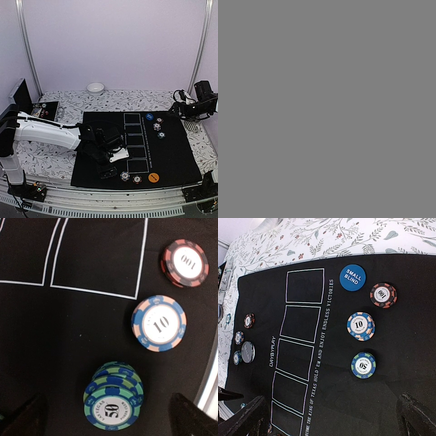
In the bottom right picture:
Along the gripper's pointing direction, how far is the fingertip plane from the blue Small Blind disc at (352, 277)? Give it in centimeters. 21.3 cm
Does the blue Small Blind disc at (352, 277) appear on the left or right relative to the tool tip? right
